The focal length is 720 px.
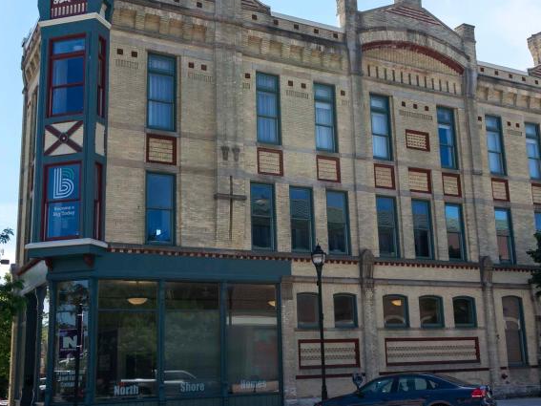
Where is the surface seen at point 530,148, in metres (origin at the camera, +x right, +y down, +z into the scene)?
(11.42, -2.39, 31.08)

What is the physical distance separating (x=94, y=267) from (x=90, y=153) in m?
3.29

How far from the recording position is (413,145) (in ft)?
91.2

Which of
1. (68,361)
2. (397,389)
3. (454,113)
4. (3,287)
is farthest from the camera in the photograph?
(454,113)

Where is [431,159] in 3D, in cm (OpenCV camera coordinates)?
(638, -174, 2807)

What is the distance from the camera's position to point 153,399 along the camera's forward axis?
819 inches

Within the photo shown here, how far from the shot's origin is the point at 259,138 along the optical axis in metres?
24.8

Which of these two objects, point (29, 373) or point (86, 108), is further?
point (29, 373)

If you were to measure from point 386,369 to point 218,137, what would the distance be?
992 cm

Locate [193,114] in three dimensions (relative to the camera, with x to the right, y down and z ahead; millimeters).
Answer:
(-2538, -2922, 23635)

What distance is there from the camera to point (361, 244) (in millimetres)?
25519

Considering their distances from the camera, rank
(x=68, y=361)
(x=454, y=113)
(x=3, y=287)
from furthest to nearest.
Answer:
(x=454, y=113), (x=3, y=287), (x=68, y=361)

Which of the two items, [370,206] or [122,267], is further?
[370,206]

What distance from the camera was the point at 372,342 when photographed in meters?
24.6

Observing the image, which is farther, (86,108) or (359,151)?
(359,151)

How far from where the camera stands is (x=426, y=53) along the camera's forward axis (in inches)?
1135

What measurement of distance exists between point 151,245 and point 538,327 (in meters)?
16.2

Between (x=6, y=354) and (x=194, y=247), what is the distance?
20.1m

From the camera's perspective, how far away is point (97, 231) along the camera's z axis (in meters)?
21.1

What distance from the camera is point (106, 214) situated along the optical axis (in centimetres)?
2146

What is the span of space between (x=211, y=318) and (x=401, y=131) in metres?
10.8

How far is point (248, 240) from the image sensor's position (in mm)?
23442

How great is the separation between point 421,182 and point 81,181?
13240mm
